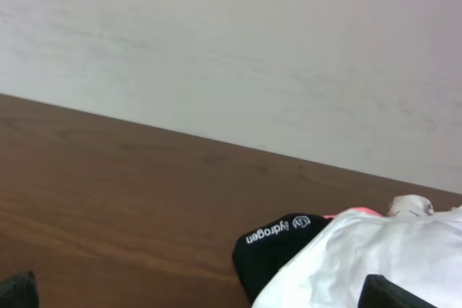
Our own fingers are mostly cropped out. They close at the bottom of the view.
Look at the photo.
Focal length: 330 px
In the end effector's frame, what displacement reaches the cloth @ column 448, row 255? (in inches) The fingertips will meet the cloth @ column 448, row 255 after a gripper-frame move of 7.4 inches to the right, 3.2 inches down and 5.1 inches forward.
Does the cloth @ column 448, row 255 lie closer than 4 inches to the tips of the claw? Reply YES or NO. NO
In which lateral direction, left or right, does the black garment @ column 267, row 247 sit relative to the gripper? Right for the black garment @ column 267, row 247.
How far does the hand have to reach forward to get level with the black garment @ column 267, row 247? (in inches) It's 7.8 inches.
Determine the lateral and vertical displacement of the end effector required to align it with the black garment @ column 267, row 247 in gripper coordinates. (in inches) You'd move 2.7 inches to the right and 5.0 inches down.
